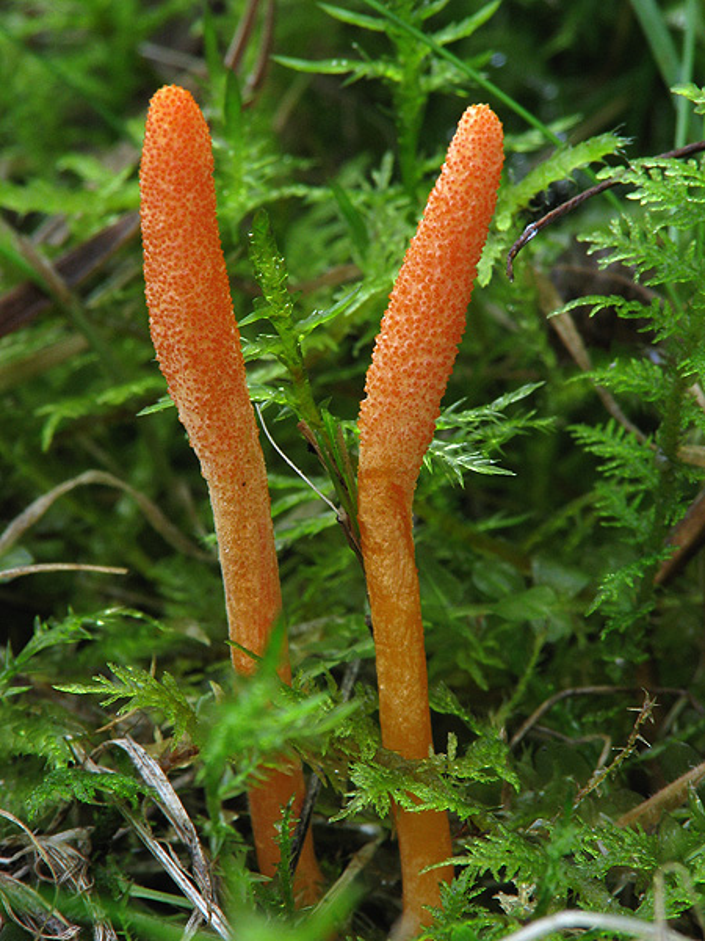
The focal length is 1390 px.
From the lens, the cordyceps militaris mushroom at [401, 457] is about 7.2 cm away.
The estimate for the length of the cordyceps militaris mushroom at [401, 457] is 4.2 cm.
